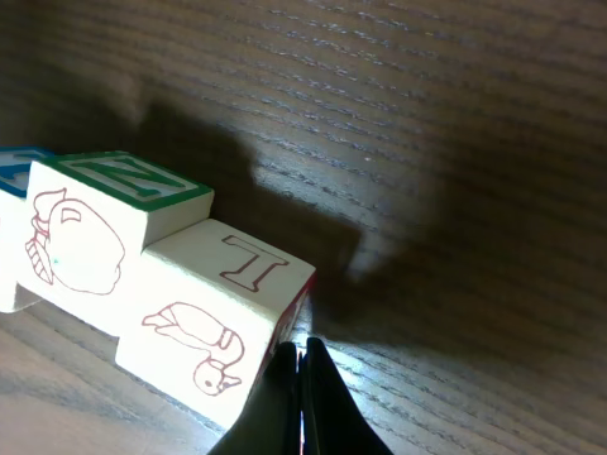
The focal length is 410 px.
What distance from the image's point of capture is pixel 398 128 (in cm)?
8.8

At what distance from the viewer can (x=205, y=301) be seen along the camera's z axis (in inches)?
3.02

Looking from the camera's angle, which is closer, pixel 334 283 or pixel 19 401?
pixel 334 283

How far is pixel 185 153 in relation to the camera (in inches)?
4.08

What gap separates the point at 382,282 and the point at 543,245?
3.4 cm

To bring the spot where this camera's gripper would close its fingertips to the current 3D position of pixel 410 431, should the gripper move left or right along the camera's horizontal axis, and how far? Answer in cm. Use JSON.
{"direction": "right", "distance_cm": 2.9}

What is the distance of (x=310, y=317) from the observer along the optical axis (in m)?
0.104

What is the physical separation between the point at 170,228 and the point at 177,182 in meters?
0.016

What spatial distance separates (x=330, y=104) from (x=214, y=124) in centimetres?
2.9

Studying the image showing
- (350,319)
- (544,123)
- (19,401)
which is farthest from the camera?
(19,401)

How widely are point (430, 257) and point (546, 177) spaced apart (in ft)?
0.092

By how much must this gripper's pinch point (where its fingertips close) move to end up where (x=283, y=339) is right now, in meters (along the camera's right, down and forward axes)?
(-0.002, -0.009, -0.002)

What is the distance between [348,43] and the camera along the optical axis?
0.285 ft

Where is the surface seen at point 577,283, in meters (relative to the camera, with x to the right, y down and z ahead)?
(0.056, 0.012, 0.085)

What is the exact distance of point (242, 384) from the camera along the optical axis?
0.078 m

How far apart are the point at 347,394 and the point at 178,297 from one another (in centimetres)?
3.6

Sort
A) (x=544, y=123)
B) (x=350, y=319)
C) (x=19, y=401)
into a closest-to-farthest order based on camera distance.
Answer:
1. (x=544, y=123)
2. (x=350, y=319)
3. (x=19, y=401)

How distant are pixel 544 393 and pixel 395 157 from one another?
0.062 meters

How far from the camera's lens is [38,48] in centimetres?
10.9

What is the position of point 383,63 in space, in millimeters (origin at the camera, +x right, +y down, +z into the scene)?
(17, -35, 87)

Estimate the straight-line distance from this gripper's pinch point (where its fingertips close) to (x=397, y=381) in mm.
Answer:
27

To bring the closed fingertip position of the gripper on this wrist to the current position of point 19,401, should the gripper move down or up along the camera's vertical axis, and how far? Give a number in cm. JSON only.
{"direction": "down", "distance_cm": 2.9}

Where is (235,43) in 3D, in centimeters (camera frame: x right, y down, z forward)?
(-1.6, -4.2, 9.4)

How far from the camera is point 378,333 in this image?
10.0 cm

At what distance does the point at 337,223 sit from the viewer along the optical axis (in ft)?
0.317

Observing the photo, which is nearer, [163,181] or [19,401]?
[163,181]
